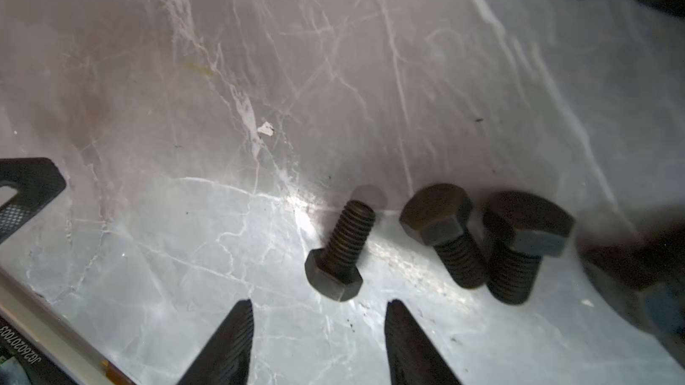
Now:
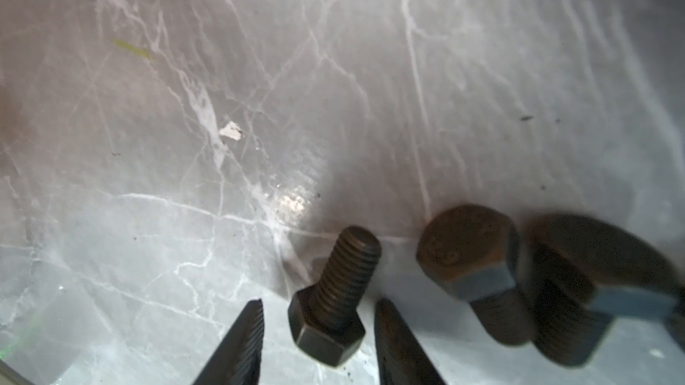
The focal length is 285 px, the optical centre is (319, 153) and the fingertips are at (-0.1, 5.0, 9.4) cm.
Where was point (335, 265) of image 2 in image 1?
[340, 227]
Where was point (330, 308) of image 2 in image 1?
[337, 259]
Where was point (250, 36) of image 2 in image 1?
[283, 61]
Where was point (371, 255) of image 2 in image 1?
[367, 219]
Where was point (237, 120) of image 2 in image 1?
[271, 121]
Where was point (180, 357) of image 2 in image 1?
[215, 314]
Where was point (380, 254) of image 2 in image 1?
[374, 219]
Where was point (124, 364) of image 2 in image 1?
[169, 321]
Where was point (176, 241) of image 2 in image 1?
[219, 215]
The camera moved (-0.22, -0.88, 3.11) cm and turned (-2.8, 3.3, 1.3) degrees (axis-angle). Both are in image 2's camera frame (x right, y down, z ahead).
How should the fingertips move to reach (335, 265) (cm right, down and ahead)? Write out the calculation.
Same point in image 1: (340, 227)
Lens distortion: small
Corrected for the turn = (340, 227) rotated by (2.8, -3.3, -1.3) degrees = (325, 212)
Parallax in y = 212 - 265 = -53 px
Pixels from centre = 212 - 153 = 59 px
Depth = (focal length * move down - pixels from centre * move ahead) / parallax = (285 * (-0.88) - 59 * 3.11) / (-53) = (-250.8 - 183.49) / (-53) = -434.29 / (-53) = 8.2 cm
Right of the camera ≈ 0.5 cm
Down from the camera ≈ 3.0 cm
From the fingertips = (right, down, depth) - fingertips = (0.5, 3.0, 8.2) - (-0.1, 5.0, 9.4) = (0.6, -2.0, -1.2) cm
Would the fingertips close on that exact spot? no
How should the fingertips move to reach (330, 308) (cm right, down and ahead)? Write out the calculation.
Same point in image 1: (337, 259)
Lens distortion: small
Corrected for the turn = (337, 259) rotated by (2.8, -3.3, -1.3) degrees = (323, 243)
Parallax in y = 243 - 308 = -65 px
Pixels from centre = 243 - 153 = 90 px
Depth = (focal length * move down - pixels from centre * move ahead) / parallax = (285 * (-0.88) - 90 * 3.11) / (-65) = (-250.8 - 279.9) / (-65) = -530.7 / (-65) = 8.2 cm
Right of the camera ≈ 0.3 cm
Down from the camera ≈ 4.2 cm
From the fingertips = (right, down, depth) - fingertips = (0.3, 4.2, 8.2) - (-0.1, 5.0, 9.4) = (0.4, -0.8, -1.2) cm
Would the fingertips close on that exact spot? maybe
